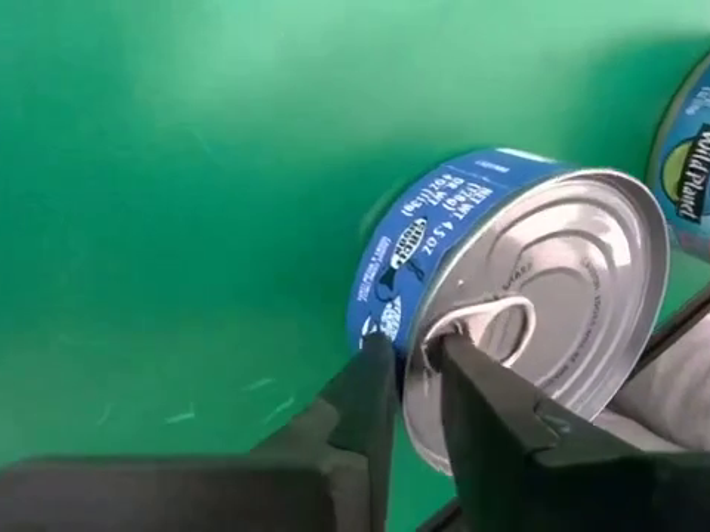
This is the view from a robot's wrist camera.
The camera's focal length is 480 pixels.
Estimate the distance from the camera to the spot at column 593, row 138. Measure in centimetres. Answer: 14.2 cm
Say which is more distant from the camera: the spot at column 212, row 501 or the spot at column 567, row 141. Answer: the spot at column 567, row 141
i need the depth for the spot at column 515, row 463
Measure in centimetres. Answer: 6.1 cm
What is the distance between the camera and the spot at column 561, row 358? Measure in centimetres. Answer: 12.9 cm
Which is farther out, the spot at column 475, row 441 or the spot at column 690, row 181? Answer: the spot at column 690, row 181
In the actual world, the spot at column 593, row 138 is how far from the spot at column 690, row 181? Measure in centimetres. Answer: 4.2 cm
